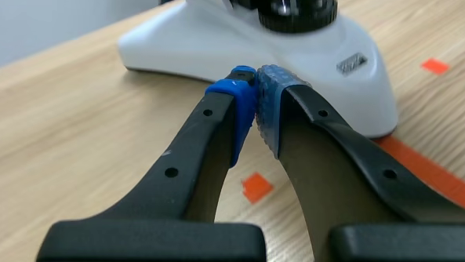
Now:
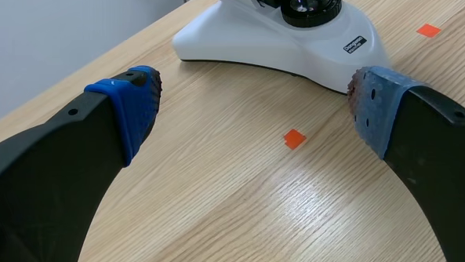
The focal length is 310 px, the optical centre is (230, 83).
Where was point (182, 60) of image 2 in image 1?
[127, 69]
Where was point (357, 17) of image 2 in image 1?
[355, 31]
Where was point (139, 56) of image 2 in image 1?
[77, 60]
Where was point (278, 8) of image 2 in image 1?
[255, 10]
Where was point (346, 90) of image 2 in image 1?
hidden
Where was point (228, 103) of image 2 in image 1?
[174, 128]
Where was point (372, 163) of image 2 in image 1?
hidden
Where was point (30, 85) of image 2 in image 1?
out of view
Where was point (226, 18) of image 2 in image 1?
[188, 20]
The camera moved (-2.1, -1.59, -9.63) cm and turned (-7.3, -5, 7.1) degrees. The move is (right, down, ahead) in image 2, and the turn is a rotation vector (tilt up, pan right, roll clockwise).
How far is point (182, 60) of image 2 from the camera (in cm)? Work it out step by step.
Same point in image 1: (127, 69)
Lens distortion: small
Without the rotation = (127, 69) rotated by (7.3, 5, -7.1) degrees = (152, 41)
Parallax in x = 152 − 182 = -30 px
Pixels from centre = 152 − 230 = -78 px
Depth = (focal length × move right − pixels from centre × move ahead) / parallax = (310 × (-2.1) − (-78) × (-9.63)) / (-30) = (-651 − 751.14) / (-30) = -1402.14 / (-30) = 46.7 cm
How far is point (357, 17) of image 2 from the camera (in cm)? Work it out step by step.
Same point in image 1: (355, 31)
Lens distortion: small
Without the rotation = (355, 31) rotated by (7.3, 5, -7.1) degrees = (382, -32)
Parallax in y = -32 − 17 = -49 px
Pixels from centre = -32 − 83 = -115 px
Depth = (focal length × move down − pixels from centre × move ahead) / parallax = (310 × (-1.59) − (-115) × (-9.63)) / (-49) = (-492.9 − 1107.45) / (-49) = -1600.35 / (-49) = 32.7 cm
